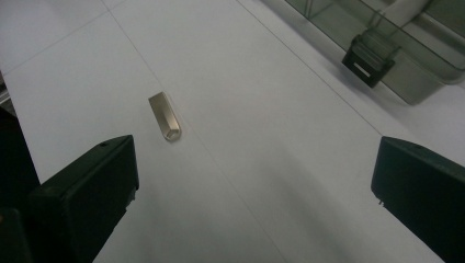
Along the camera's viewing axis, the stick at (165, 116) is 0.166 m out.
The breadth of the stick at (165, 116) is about 0.012 m.
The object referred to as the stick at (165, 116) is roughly 0.036 m long.
